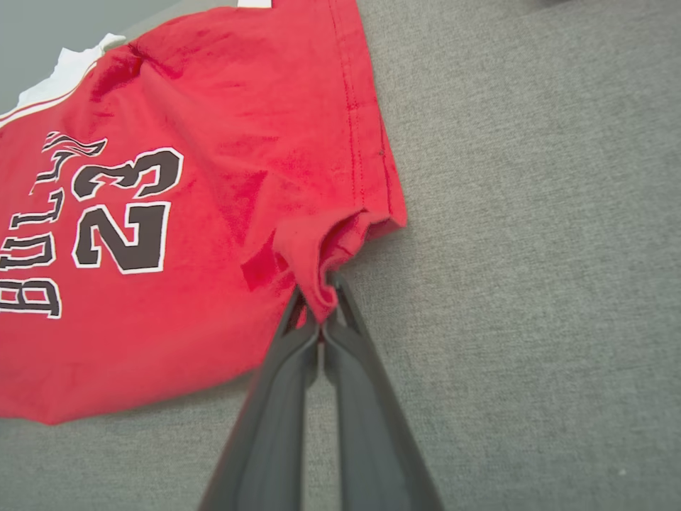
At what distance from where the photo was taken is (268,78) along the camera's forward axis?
0.224 meters

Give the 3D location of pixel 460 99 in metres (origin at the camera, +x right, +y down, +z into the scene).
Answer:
(0.062, -0.080, 0.185)

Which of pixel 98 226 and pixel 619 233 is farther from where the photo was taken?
pixel 98 226

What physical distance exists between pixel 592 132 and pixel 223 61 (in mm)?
228

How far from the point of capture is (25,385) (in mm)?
193

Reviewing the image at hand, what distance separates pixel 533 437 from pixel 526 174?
4.26 inches

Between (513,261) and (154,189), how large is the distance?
0.668ft

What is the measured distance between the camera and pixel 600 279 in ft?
0.472

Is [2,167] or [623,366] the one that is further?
[2,167]

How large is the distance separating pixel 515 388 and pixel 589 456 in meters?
0.033

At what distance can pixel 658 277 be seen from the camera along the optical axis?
13.9 cm

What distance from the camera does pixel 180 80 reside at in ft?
0.833

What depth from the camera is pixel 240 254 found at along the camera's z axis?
18.1 cm

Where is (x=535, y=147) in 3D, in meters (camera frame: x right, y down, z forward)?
(0.088, -0.049, 0.166)

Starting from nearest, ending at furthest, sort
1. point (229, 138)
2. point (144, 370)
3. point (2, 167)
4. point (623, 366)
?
point (623, 366), point (144, 370), point (229, 138), point (2, 167)

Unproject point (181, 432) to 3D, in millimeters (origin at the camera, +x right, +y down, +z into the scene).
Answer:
(-81, 91, 172)

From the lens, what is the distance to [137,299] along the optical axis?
190 millimetres

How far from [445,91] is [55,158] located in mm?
271

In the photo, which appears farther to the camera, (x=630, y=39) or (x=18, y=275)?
(x=18, y=275)

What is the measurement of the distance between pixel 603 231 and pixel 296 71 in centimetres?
18.5

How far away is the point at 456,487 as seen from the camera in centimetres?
14.2

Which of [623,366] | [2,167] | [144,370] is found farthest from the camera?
[2,167]

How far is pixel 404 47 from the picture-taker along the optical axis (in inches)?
8.25
